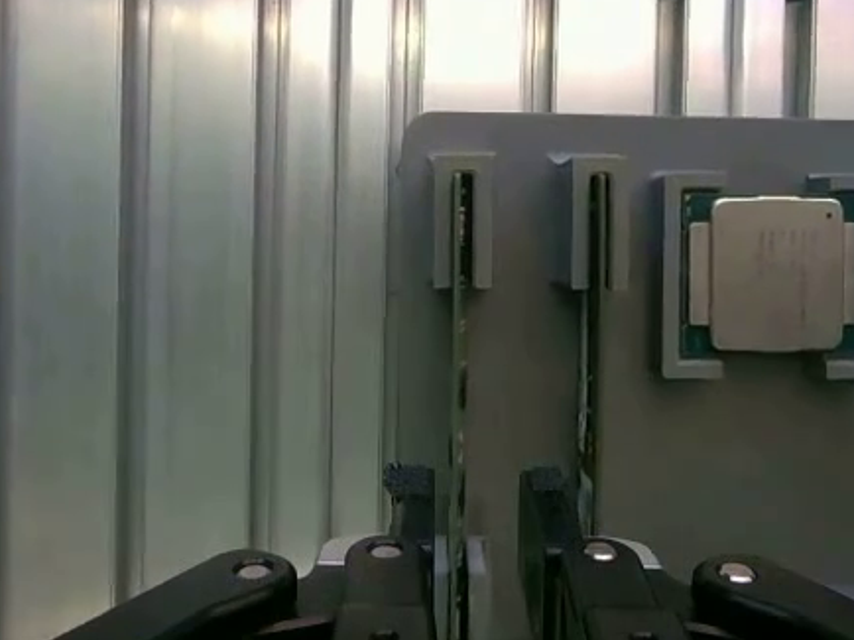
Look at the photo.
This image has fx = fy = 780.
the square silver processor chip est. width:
4 centimeters
